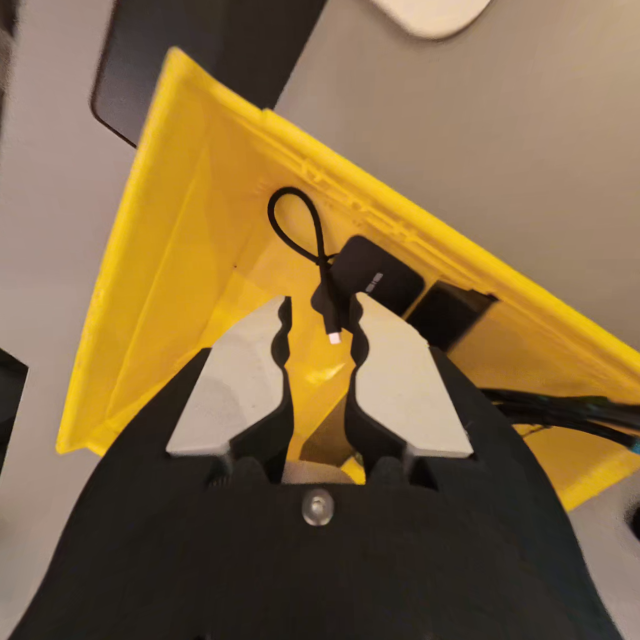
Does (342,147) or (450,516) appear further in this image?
(342,147)

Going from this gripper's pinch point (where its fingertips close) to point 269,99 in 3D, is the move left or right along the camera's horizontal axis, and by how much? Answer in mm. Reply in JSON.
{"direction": "left", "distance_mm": 33}

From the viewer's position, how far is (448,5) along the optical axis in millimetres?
144

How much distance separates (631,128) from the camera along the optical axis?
0.149m

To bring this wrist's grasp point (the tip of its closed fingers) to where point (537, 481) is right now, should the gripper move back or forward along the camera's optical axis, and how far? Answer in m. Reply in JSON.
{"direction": "back", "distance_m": 0.086}

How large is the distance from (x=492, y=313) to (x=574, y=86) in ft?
0.428

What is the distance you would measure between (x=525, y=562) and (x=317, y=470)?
0.144m

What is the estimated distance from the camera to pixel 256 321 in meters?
0.105

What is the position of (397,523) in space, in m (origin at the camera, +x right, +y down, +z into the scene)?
(0.013, 0.035, 0.047)

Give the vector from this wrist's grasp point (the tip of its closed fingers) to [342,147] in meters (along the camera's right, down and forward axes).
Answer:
(0.015, -0.103, 0.034)

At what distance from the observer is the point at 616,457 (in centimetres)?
15.9

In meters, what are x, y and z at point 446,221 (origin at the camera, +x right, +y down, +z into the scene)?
(0.085, -0.066, 0.179)

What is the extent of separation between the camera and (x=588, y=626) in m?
0.039

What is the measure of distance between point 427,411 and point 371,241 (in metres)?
0.130

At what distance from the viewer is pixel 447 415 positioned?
70 millimetres

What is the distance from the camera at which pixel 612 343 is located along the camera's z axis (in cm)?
9.0

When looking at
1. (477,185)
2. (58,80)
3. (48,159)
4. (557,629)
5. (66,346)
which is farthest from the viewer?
(66,346)

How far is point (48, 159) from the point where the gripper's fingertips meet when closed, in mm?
258

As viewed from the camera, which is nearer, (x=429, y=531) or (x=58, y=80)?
(x=429, y=531)

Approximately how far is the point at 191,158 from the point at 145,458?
0.112 metres

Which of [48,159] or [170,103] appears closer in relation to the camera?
[170,103]

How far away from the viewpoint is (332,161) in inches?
3.50

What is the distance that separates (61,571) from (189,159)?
0.419 feet

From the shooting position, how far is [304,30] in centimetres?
16.1

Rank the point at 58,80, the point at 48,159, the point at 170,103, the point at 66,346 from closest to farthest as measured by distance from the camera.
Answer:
1. the point at 170,103
2. the point at 58,80
3. the point at 48,159
4. the point at 66,346

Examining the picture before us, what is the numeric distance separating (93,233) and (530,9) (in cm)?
32.9

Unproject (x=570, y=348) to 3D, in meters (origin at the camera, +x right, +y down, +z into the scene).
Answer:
(0.115, 0.013, 0.123)
